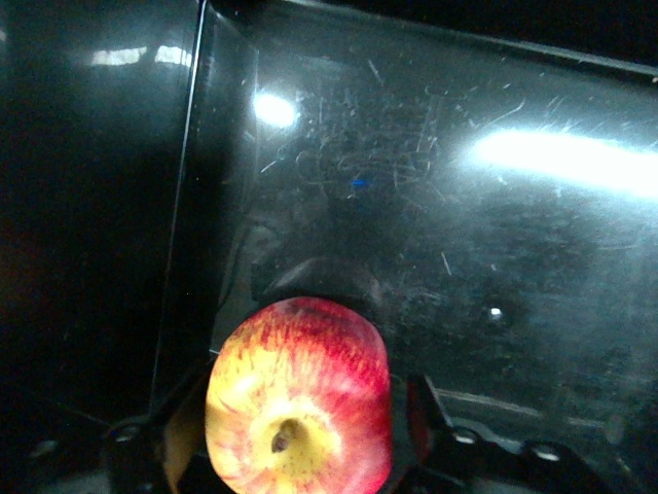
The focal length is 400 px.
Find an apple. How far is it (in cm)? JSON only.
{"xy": [298, 396], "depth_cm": 11.8}
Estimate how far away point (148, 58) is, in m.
0.17
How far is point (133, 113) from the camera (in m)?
0.17
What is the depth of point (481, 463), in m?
0.10
